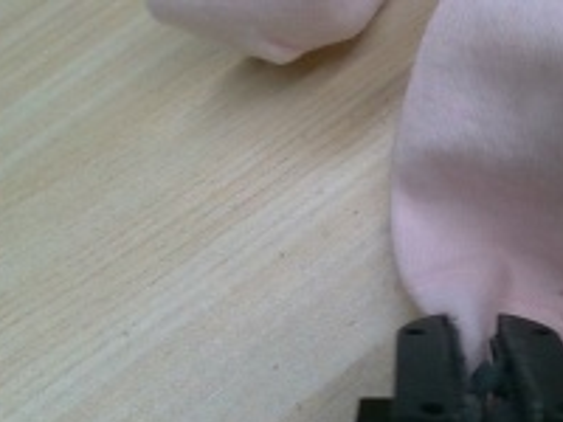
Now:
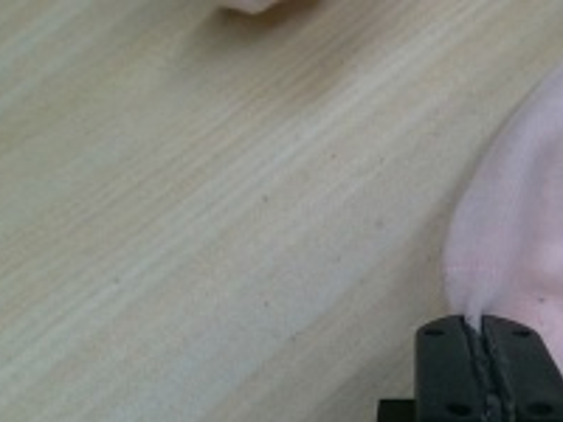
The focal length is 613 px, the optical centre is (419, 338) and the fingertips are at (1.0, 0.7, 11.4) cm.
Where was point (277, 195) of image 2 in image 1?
[294, 251]
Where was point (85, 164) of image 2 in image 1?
[106, 211]
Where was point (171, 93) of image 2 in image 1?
[196, 141]
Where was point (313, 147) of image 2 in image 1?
[335, 202]
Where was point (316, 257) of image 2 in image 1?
[330, 319]
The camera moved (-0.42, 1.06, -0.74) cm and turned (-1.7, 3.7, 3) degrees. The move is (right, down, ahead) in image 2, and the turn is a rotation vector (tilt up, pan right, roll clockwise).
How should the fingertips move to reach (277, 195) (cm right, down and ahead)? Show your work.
Same point in image 1: (294, 251)
Lens distortion: small
With the camera's turn undone = (294, 251) rotated by (1.7, -3.7, -3) degrees = (247, 239)
Shift in y = 239 − 195 = 44 px
Pixels from centre = 239 − 338 = -99 px
Depth = (focal length × move down − pixels from centre × move ahead) / shift = (613 × 1.06 − (-99) × (-0.74)) / 44 = (649.78 − 73.26) / 44 = 576.52 / 44 = 13.1 cm
Right of the camera = (x − centre x) × depth / focal length = (277 − 419) × 13.1 / 613 = -3.0 cm
Down from the camera = (y − centre y) × depth / focal length = (195 − 338) × 13.1 / 613 = -3.1 cm
From the fingertips = (right, down, depth) − fingertips = (-3.0, -3.1, 13.1) − (1.0, 0.7, 11.4) = (-4.0, -3.8, 1.7) cm
Between the fingers? no
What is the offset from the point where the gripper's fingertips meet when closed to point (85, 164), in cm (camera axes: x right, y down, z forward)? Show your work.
Same point in image 1: (106, 211)
Lens distortion: small
With the camera's turn undone = (106, 211) rotated by (1.7, -3.7, -3) degrees = (45, 205)
Shift in y = 205 − 164 = 41 px
Pixels from centre = 205 − 338 = -133 px
Depth = (focal length × move down − pixels from centre × move ahead) / shift = (613 × 1.06 − (-133) × (-0.74)) / 41 = (649.78 − 98.42) / 41 = 551.36 / 41 = 13.4 cm
Right of the camera = (x − centre x) × depth / focal length = (85 − 419) × 13.4 / 613 = -7.3 cm
Down from the camera = (y − centre y) × depth / focal length = (164 − 338) × 13.4 / 613 = -3.8 cm
From the fingertips = (right, down, depth) − fingertips = (-7.3, -3.8, 13.4) − (1.0, 0.7, 11.4) = (-8.3, -4.5, 2.0) cm
Between the fingers? no
